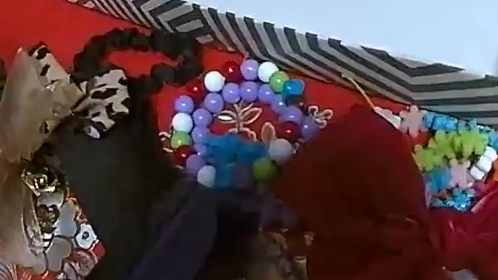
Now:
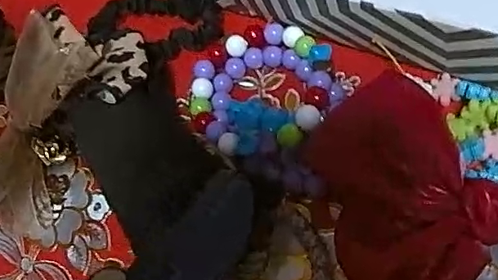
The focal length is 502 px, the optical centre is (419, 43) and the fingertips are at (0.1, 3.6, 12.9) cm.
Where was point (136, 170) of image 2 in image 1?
[120, 200]
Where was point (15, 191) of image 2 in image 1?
[7, 220]
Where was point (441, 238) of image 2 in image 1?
[408, 264]
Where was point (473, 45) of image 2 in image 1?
[437, 79]
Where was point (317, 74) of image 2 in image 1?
[290, 109]
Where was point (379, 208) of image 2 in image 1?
[348, 236]
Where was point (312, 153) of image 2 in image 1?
[285, 184]
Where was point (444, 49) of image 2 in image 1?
[410, 83]
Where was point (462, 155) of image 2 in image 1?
[428, 185]
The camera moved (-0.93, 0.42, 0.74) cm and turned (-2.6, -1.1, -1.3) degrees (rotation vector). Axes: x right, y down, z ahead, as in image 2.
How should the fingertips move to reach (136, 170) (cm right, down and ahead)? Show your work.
Match in image 1: (120, 200)
Lens distortion: too large to triangulate
Depth by eye ≈ 15.9 cm
Right of the camera ≈ -10.4 cm
Down from the camera ≈ 4.6 cm
From the fingertips = (right, down, depth) - fingertips = (-10.4, 4.6, 15.9) - (0.1, 3.6, 12.9) = (-10.5, 1.0, 3.0) cm
Would closing now pinch that exact spot? no
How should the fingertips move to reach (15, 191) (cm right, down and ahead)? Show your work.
Match in image 1: (7, 220)
Lens distortion: too large to triangulate
Depth by eye ≈ 16.8 cm
Right of the camera ≈ -18.6 cm
Down from the camera ≈ 6.8 cm
From the fingertips = (right, down, depth) - fingertips = (-18.6, 6.8, 16.8) - (0.1, 3.6, 12.9) = (-18.7, 3.2, 3.9) cm
Would closing now pinch that exact spot? no
